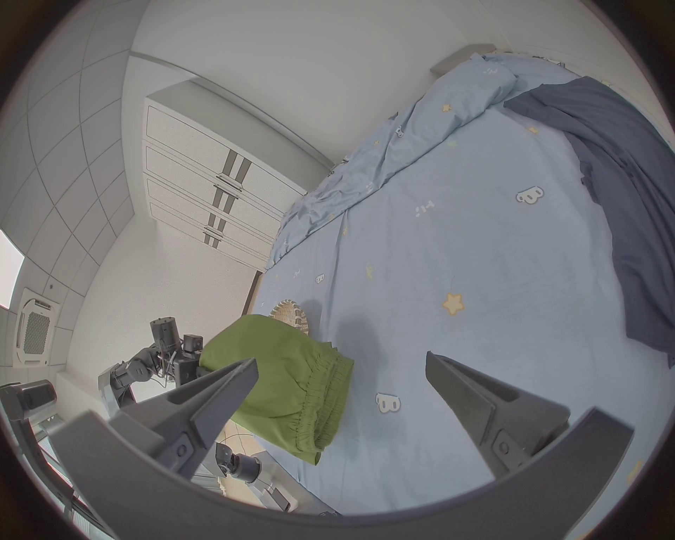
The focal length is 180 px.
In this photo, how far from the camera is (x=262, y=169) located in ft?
3.79

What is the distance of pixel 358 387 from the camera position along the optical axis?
1.059 ft

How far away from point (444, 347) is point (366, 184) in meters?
0.58

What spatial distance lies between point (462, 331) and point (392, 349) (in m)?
0.13

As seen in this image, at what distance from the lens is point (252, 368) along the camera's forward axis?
0.08 m

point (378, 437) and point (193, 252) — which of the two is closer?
point (378, 437)

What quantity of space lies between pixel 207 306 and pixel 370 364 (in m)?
3.45

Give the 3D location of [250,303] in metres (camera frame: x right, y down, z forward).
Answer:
(-1.707, 0.653, 3.355)

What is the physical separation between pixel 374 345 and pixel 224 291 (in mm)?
3478

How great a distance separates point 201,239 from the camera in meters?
1.95

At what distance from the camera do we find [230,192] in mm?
1337

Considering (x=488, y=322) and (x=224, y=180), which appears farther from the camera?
(x=224, y=180)

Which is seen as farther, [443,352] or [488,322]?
[443,352]

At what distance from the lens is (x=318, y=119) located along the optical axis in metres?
1.23

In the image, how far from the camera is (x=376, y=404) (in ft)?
0.91

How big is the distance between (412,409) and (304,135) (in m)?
1.84

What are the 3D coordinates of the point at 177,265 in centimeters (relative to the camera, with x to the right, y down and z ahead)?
(-274.2, -8.2, 252.2)

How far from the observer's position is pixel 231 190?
52.18 inches

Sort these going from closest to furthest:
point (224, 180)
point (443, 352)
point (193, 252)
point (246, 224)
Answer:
point (443, 352) → point (224, 180) → point (246, 224) → point (193, 252)

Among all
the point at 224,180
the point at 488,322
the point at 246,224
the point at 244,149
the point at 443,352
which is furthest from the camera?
the point at 246,224

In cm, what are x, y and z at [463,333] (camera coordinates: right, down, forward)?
(18.8, 9.2, 22.9)

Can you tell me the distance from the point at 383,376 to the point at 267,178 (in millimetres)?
1414

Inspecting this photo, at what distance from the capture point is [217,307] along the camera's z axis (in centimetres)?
290.5
